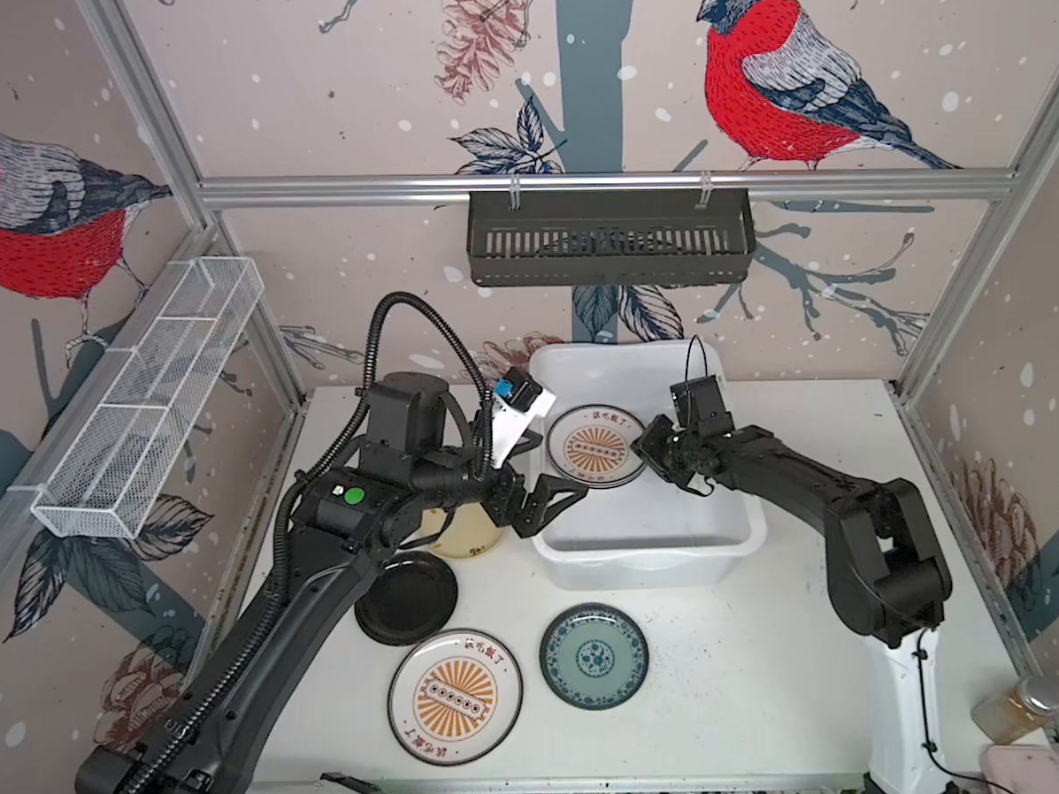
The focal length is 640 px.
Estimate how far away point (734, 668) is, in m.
0.891
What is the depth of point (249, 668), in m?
0.429
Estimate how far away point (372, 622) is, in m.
0.922
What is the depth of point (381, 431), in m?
0.541
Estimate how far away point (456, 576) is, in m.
0.976
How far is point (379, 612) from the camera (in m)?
0.936
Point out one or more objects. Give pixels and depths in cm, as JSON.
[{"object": "black round plate", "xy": [413, 599], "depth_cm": 93.7}, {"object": "teal floral plate", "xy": [594, 656], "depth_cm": 90.0}, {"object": "black hanging wire basket", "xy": [515, 238], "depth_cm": 95.5}]
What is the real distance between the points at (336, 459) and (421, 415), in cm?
8.5
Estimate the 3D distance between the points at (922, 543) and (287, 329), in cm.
105.7
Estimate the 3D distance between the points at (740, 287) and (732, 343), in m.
0.118
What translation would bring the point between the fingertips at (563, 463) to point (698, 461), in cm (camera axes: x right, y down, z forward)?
17.0, 0.1, 10.5
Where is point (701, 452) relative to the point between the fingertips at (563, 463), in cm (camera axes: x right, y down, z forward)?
17.2, -1.2, 10.1
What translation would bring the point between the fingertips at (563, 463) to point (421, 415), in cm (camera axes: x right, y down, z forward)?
-12.0, -4.6, -15.4
